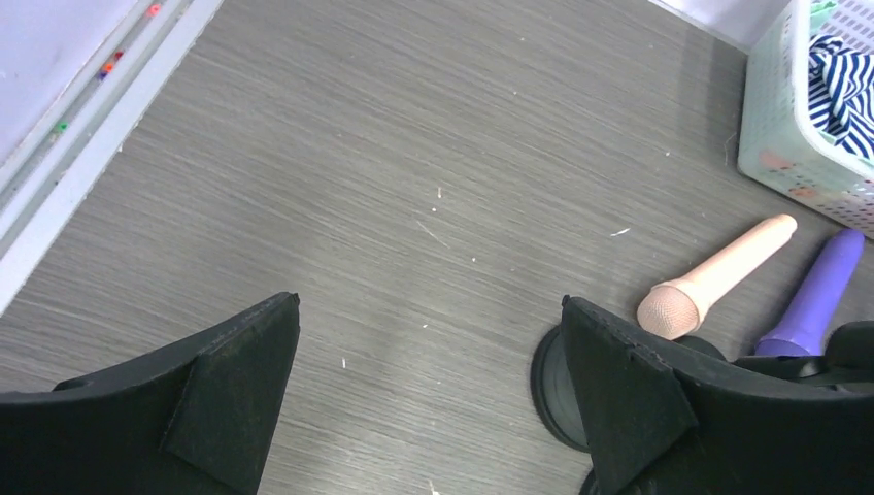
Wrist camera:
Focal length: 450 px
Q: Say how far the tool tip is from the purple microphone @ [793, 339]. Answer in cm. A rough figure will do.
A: 42
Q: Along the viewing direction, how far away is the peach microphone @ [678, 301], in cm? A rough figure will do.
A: 38
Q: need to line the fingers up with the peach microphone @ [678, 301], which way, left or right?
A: right
